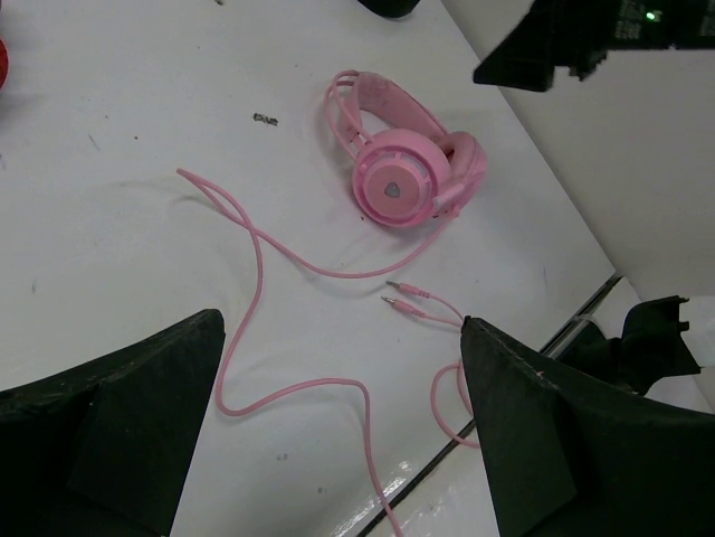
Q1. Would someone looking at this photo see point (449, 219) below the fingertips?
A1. No.

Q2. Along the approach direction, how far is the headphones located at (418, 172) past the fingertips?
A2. Approx. 27.2 centimeters.

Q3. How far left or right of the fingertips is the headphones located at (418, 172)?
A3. Roughly 6.4 centimeters to the right.

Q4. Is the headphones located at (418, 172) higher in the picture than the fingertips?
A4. Yes.

